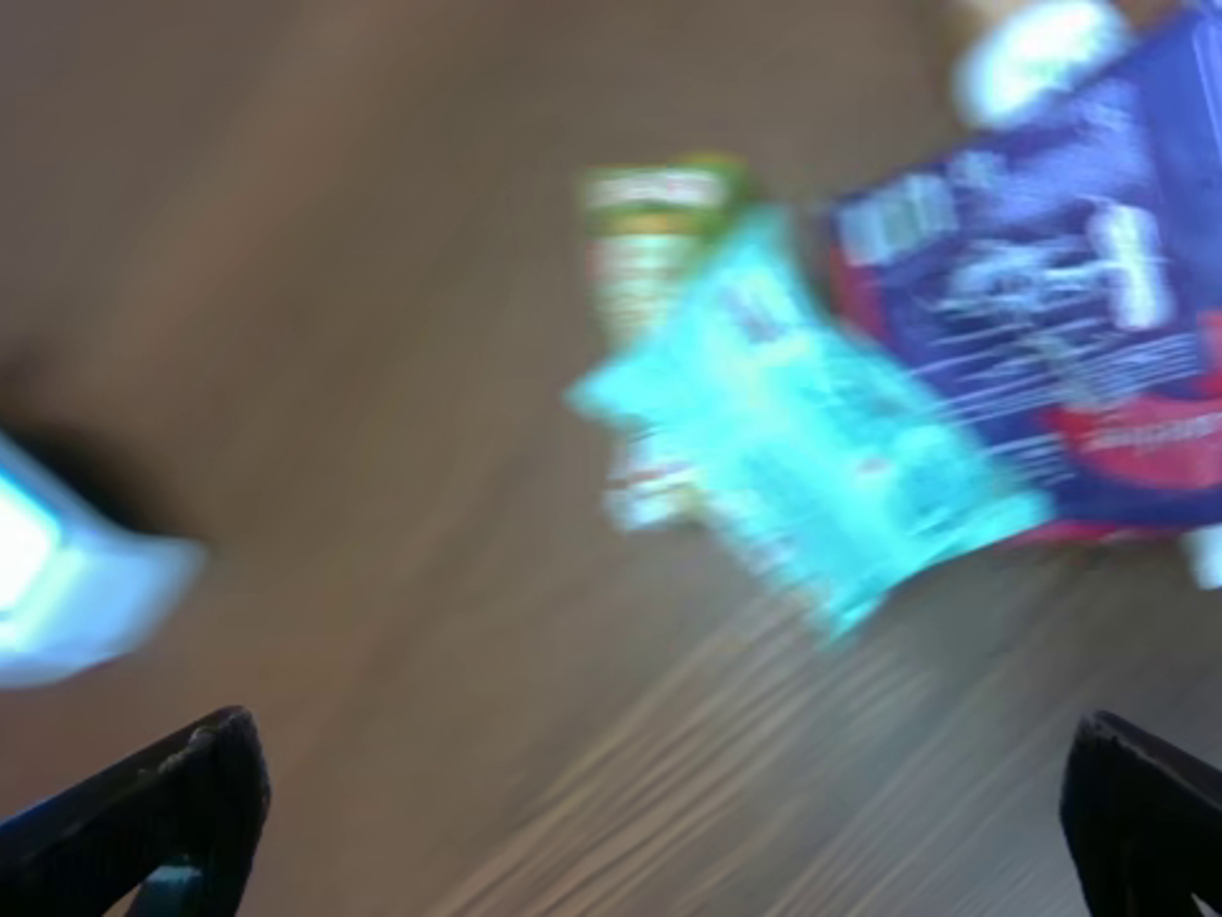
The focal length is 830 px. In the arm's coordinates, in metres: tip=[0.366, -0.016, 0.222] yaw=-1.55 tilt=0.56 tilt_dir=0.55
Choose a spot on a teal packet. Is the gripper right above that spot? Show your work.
Teal packet: pixel (856, 487)
Spot straight below the gripper: (830, 591)
Error right in the picture ≈ 0.009 m
Error up in the picture ≈ 0.033 m
Picture right, in the arm's axes = (cos(yaw), sin(yaw)) = (cos(-1.55), sin(-1.55)) = (0.021, -1.000)
Picture up, in the arm's axes = (-sin(yaw), cos(yaw)) = (1.000, 0.021)
Move = error right · picture right + error up · picture up = 0.009 · (0.021, -1.000) + 0.033 · (1.000, 0.021) = (0.033, -0.008) m
Target = tip + move = (0.366, -0.016) + (0.033, -0.008) = (0.399, -0.024) m
Length of the move = √(0.033² + (-0.008)²) = 0.034 m
Lined up (within 0.02 m)? 0.034 ≥ 0.02, so no
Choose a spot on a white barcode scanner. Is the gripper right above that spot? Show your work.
White barcode scanner: pixel (14, 589)
Spot straight below the gripper: (830, 591)
Error right in the picture ≈ -0.385 m
Error up in the picture ≈ -0.016 m
Picture right, in the arm's axes = (cos(yaw), sin(yaw)) = (cos(-1.55), sin(-1.55)) = (0.021, -1.000)
Picture up, in the arm's axes = (-sin(yaw), cos(yaw)) = (1.000, 0.021)
Move = error right · picture right + error up · picture up = -0.385 · (0.021, -1.000) + (-0.016) · (1.000, 0.021) = (-0.024, 0.385) m
Target = tip + move = (0.366, -0.016) + (-0.024, 0.385) = (0.342, 0.369) m
Length of the move = √((-0.024)² + 0.385²) = 0.386 m
Lined up (within 0.02 m)? 0.386 ≥ 0.02, so no
